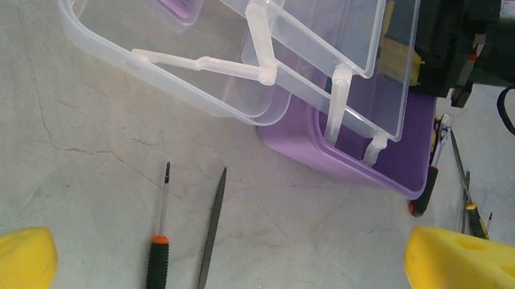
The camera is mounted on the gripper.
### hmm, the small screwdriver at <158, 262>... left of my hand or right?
left

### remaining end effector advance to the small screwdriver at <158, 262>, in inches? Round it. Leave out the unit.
4

